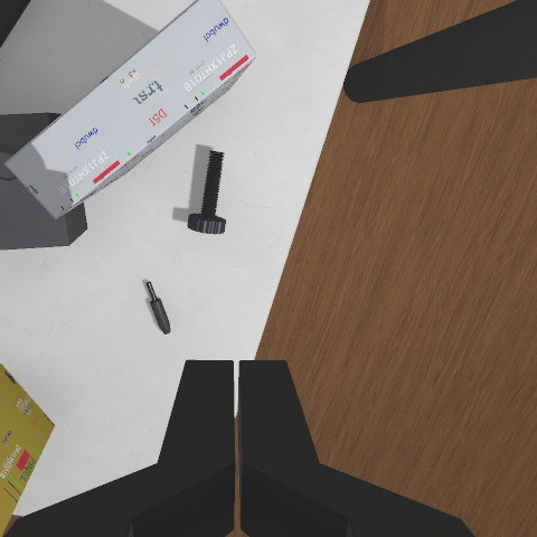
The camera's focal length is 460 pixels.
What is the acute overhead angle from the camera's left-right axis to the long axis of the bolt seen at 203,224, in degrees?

80°

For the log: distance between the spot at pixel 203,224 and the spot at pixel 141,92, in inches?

6 inches

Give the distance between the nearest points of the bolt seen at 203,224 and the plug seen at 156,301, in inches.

2 inches

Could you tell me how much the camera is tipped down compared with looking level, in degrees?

71°

